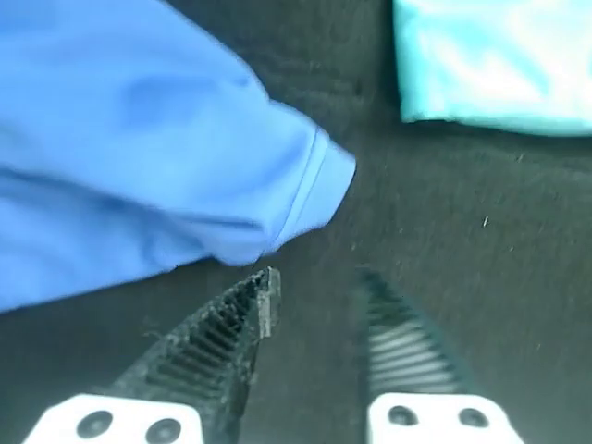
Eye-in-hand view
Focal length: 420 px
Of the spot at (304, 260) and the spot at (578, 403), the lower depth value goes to the spot at (304, 260).
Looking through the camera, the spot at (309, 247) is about 24 cm away.
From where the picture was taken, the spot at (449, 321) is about 25 cm away.
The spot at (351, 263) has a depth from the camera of 24 cm.
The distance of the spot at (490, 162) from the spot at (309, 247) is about 11 cm.
